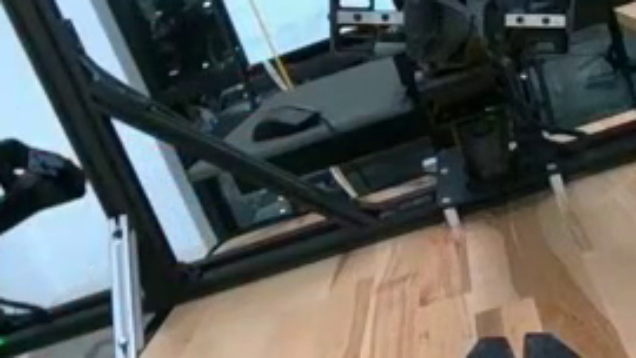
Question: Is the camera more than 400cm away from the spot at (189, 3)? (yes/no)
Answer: No

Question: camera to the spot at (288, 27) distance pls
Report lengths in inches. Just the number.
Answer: 121

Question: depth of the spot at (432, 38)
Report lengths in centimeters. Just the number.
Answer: 56

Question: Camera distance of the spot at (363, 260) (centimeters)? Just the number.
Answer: 73

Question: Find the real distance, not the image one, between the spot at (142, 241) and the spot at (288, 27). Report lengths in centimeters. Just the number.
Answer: 237

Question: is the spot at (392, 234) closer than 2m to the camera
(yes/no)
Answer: Yes

